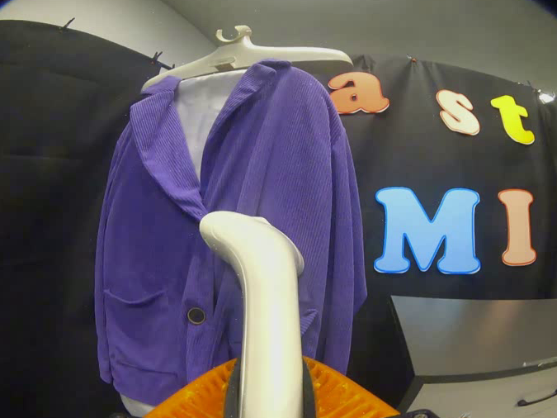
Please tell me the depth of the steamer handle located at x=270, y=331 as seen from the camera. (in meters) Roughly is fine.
0.11 meters
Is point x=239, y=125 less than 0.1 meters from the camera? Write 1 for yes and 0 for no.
0
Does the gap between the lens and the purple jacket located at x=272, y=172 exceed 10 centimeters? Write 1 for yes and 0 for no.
1
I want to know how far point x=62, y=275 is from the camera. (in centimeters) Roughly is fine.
64 centimeters
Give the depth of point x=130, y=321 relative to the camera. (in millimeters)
302 millimeters
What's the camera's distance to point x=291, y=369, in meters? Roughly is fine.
0.10 meters
